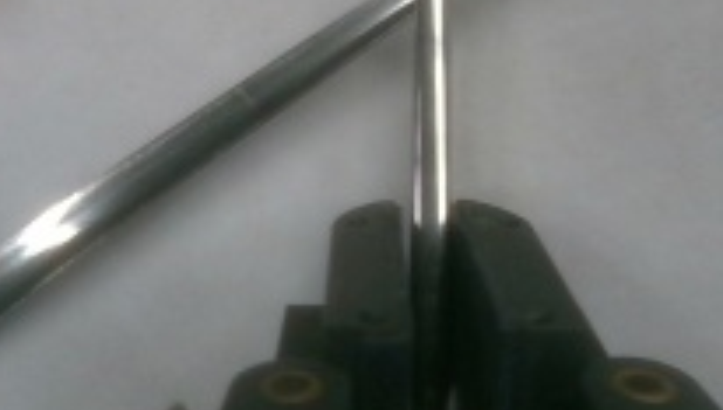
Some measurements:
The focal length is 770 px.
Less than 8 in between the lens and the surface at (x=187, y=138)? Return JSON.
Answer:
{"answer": true}
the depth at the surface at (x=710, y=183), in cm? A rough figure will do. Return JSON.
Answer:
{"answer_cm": 11}
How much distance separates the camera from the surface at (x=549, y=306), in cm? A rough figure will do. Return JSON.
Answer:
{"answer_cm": 7}
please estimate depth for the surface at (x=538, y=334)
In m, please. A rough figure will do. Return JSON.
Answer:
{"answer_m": 0.07}
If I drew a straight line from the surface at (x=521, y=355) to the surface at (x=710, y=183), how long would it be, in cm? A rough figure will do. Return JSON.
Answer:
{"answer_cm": 6}
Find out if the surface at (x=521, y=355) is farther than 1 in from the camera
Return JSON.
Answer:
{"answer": true}
